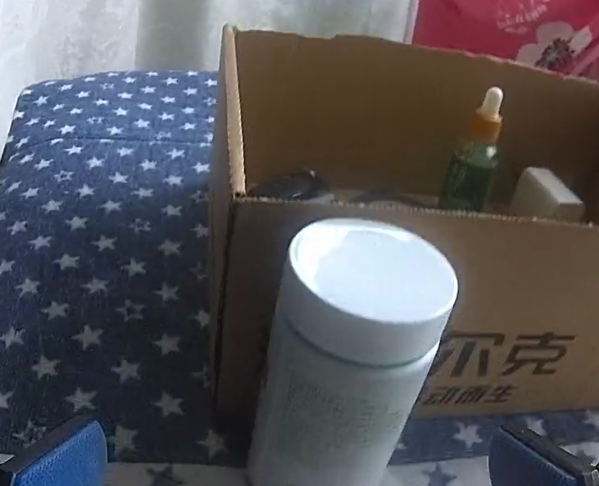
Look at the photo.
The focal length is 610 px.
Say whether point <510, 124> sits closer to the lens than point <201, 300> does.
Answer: No
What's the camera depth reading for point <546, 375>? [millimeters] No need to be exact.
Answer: The depth is 242 millimetres.
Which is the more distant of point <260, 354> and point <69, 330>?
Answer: Point <69, 330> is further.
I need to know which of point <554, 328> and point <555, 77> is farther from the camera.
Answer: It would be point <555, 77>.
